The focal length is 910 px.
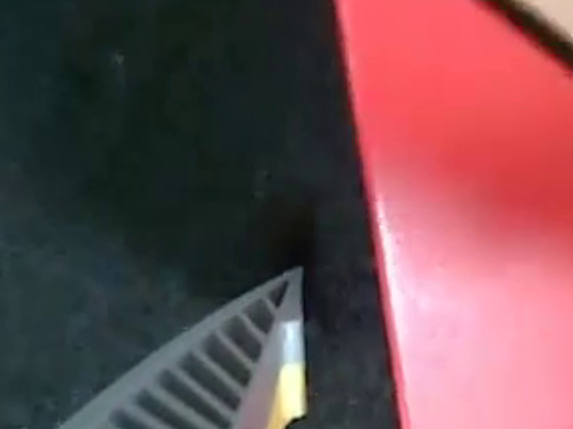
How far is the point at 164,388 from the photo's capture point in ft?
0.337

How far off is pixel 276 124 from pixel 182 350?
0.093 feet

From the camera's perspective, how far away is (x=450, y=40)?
0.327ft

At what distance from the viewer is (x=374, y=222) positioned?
0.109m

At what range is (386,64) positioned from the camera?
0.101 m

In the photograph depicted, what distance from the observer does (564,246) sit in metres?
0.108

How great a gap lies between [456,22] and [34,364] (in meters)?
0.070

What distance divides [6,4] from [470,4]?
0.166ft

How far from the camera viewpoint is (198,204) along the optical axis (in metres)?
0.112

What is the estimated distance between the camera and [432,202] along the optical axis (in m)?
0.106

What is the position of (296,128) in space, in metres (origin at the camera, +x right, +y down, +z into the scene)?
(0.001, -0.010, 0.107)

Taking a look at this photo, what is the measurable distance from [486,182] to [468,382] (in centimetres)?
2.8

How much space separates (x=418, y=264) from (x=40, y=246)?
46 mm

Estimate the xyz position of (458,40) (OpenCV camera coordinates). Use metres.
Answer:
(0.019, -0.019, 0.100)

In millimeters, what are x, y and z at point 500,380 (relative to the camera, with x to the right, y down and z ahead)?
(27, 21, 117)

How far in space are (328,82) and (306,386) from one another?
0.044m

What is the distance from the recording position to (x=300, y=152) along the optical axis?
10.9 cm

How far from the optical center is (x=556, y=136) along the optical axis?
0.102 meters
